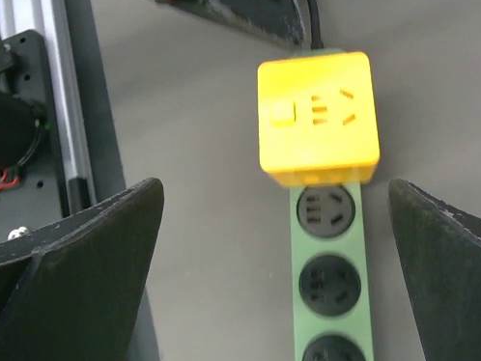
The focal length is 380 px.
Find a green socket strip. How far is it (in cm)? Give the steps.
Pixel: (353, 325)
Endpoints: (293, 276), (366, 273)
Apparent size = √((366 − 293)² + (276 − 273)²) = 73 px
Real size ≈ 4.4 cm
Depth = focal length × real size / apparent size = 380 × 4.4 / 73 = 22.9 cm
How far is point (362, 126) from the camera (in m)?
0.183
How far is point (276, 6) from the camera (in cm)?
20.8
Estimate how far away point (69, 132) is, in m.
0.313
